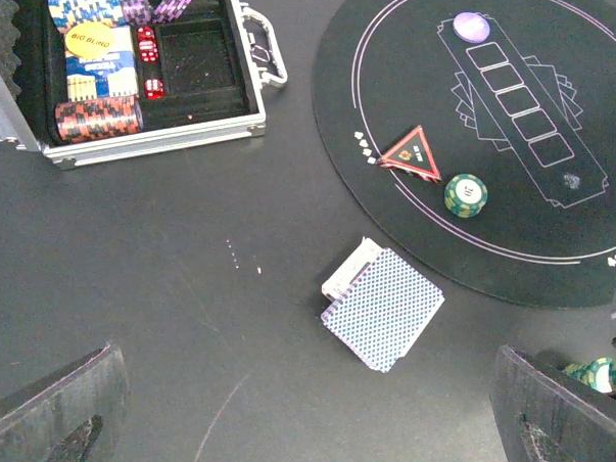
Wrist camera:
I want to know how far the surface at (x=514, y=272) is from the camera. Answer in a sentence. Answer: The surface at (x=514, y=272) sits 39.3 cm from the camera.
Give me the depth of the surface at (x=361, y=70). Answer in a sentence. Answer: In this image, the depth of the surface at (x=361, y=70) is roughly 46.6 cm.
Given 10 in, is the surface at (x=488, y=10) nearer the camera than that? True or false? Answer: False.
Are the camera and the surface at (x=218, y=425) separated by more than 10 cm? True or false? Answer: True.
